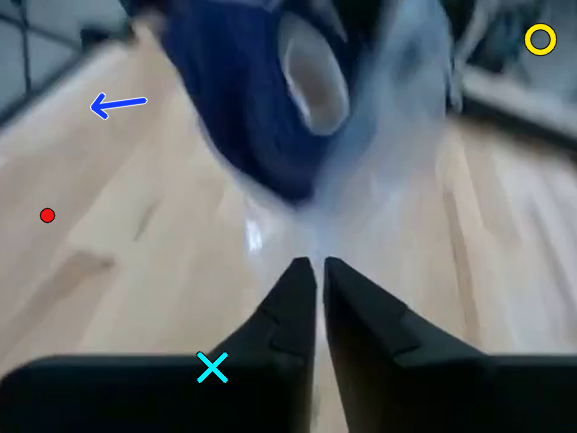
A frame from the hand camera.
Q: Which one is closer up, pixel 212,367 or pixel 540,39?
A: Pixel 212,367
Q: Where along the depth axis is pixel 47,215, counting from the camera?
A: 27.3 centimeters
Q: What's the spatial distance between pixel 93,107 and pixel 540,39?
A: 404.8 centimeters
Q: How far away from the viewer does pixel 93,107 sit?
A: 36.1 centimeters
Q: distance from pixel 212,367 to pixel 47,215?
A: 28.9 centimeters
